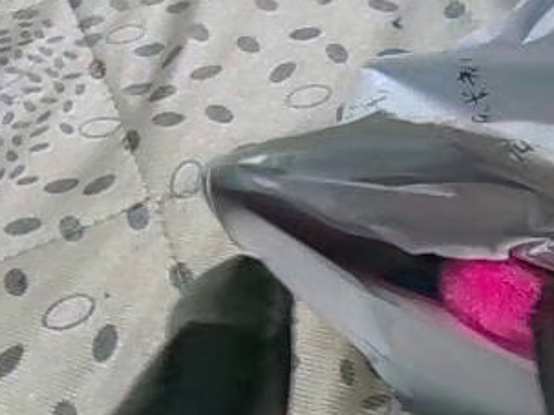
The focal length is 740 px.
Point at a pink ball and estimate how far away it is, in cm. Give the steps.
Position in the image: (494, 297)
Endpoints: (482, 331), (497, 261)
Size in the image = √((497 − 482)² + (331 − 261)²) = 72 px
Real size ≈ 1.2 cm
Depth = focal length × real size ÷ size in the image = 740 × 1.2 ÷ 72 = 12.3 cm
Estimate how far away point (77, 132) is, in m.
0.193
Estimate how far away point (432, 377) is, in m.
0.113
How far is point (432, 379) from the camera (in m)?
0.113
